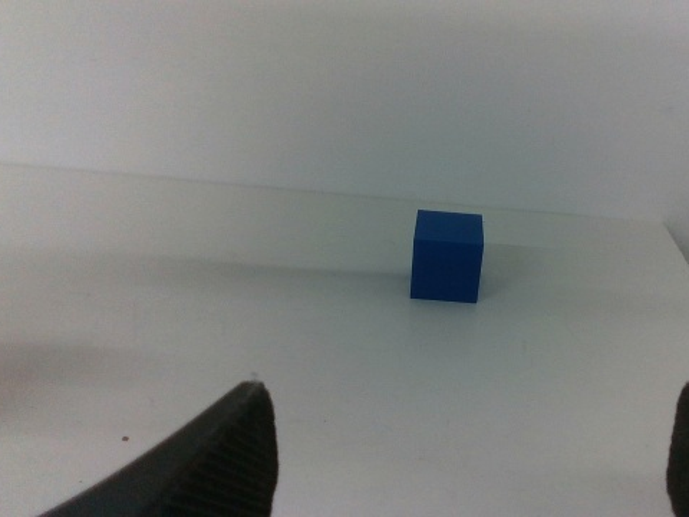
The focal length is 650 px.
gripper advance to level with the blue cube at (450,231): 35.4 cm
